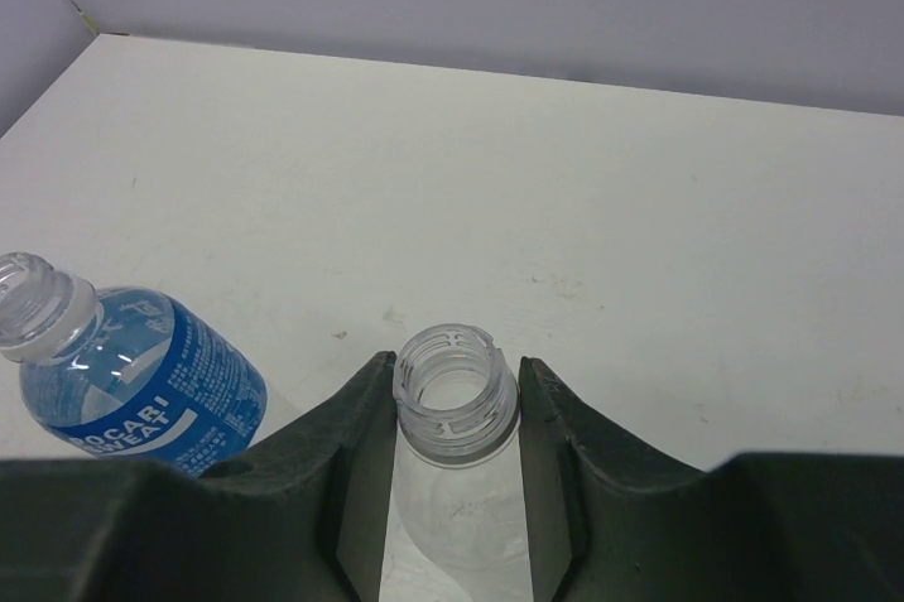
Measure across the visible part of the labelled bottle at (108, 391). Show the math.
Real span ≈ 5.9 cm
Edges: (81, 447), (158, 292)
Span in the image = √((158 − 81)² + (447 − 292)²) = 173 px
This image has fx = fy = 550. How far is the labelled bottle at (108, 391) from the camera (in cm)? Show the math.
Depth = focal length × real span ÷ span in the image = 550 × 5.9 ÷ 173 = 18.8 cm
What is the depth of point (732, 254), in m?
0.369
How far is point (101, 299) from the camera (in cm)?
18.7
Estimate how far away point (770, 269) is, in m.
0.360
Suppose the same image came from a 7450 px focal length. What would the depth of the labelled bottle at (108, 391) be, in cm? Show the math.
Depth = focal length × real span ÷ span in the image = 7450 × 5.9 ÷ 173 = 254.1 cm
